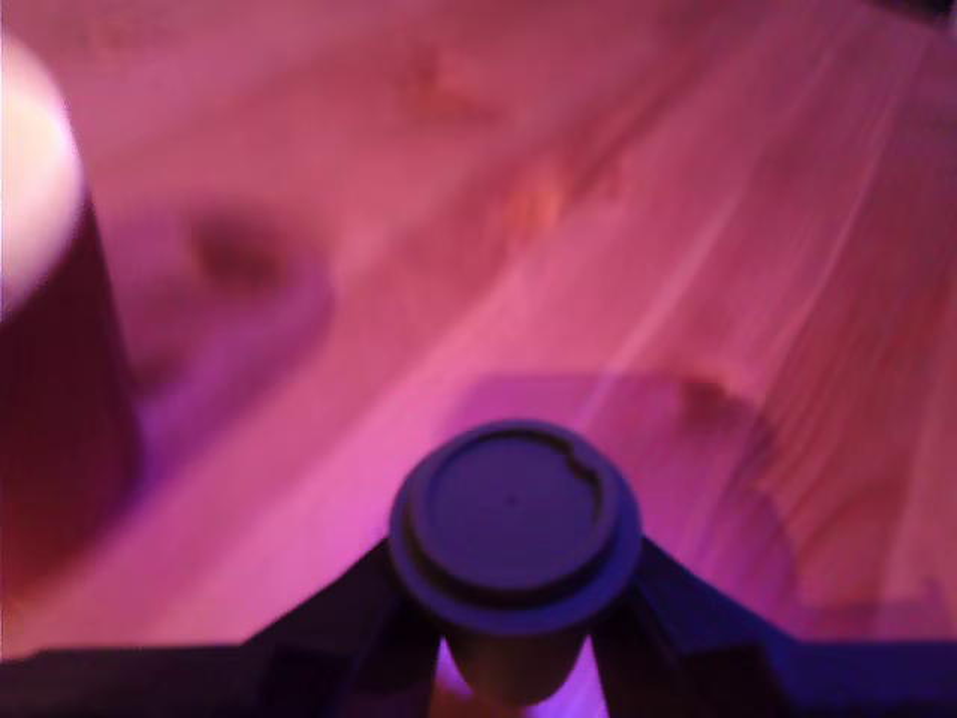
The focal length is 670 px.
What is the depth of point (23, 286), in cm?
9.7
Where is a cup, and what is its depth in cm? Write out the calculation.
Position in the image: (516, 524)
Endpoints: (429, 615), (626, 484)
Size in pixels = √((626 − 429)² + (615 − 484)²) = 237 px
True size ≈ 3.2 cm
Depth = focal length × true size ÷ size in pixels = 670 × 3.2 ÷ 237 = 9.0 cm
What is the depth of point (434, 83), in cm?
30.6
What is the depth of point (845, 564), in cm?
18.2
